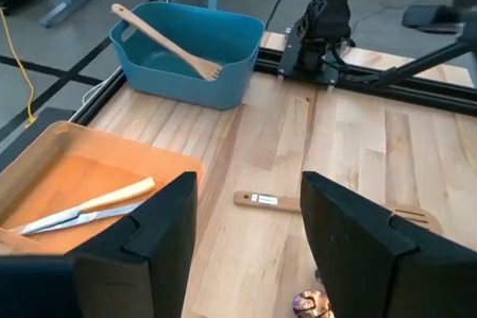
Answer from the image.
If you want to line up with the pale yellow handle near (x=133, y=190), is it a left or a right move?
I'd say left.
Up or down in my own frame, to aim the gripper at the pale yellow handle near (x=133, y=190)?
Move the gripper down.
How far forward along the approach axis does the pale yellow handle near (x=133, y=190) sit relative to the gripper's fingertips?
About 13.8 inches along the axis.
